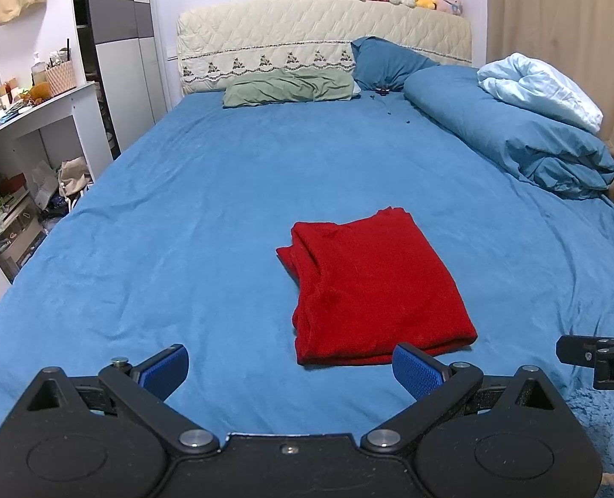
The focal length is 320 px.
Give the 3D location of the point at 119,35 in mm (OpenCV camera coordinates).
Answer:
(-973, -1187, 1188)

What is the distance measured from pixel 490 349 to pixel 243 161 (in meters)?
0.70

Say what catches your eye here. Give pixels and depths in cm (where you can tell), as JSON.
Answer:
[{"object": "bed", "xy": [209, 192], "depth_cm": 66.7}, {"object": "red cloth", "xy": [375, 286]}, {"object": "headboard", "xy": [324, 31], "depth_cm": 148.6}]

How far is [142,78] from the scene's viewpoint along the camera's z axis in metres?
1.47

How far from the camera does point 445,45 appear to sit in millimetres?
1519

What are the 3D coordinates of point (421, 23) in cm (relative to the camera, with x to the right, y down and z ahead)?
(69.1, -136.4, 144.9)

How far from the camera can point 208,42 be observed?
1487 millimetres

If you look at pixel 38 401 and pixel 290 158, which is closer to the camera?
pixel 38 401

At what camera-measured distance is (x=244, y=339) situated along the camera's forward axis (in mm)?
363

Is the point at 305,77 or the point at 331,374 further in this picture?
the point at 305,77

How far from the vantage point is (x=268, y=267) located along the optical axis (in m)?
0.47

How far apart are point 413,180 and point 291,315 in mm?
475

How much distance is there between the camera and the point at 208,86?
1620mm

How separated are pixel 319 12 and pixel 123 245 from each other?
5.473 feet

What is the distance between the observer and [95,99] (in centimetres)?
92.7

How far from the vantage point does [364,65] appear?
59.46 inches

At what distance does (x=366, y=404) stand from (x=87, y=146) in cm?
118.3

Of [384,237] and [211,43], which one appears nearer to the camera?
[384,237]
